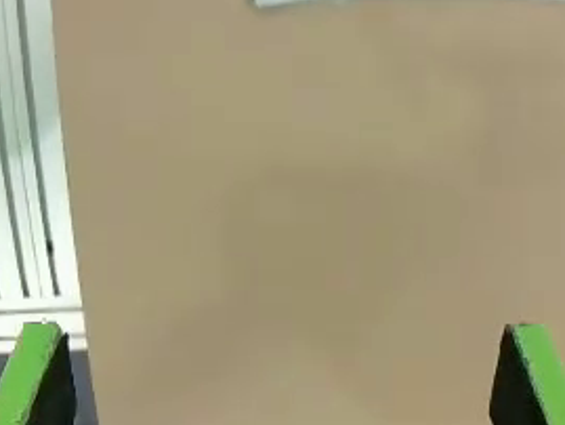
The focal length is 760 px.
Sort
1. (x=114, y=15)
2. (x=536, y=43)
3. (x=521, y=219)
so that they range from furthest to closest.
1. (x=521, y=219)
2. (x=536, y=43)
3. (x=114, y=15)

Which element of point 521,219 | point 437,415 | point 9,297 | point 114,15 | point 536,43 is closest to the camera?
point 114,15

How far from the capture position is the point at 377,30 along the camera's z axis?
50.8 centimetres

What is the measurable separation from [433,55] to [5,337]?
1.590 ft

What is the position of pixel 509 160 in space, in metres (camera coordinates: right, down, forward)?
(0.172, -0.037, 0.561)

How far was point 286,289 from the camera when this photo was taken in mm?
575

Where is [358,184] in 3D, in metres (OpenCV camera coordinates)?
(0.055, -0.020, 0.550)

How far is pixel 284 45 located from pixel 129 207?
0.515ft

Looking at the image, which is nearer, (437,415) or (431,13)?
(431,13)

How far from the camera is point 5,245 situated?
67.6 centimetres

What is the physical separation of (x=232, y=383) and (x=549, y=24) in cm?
36.8

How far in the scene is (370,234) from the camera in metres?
0.567

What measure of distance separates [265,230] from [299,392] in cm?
15.0

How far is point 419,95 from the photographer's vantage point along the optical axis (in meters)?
0.531

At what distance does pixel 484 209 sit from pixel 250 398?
23.9cm

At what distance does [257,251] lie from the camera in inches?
22.02

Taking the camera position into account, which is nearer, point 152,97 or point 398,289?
point 152,97

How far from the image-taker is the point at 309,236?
561 millimetres

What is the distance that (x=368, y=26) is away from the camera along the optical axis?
50.6 cm

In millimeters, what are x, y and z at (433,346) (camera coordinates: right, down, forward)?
(124, 111, 616)

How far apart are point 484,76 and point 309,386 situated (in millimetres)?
280

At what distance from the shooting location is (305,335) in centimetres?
59.4
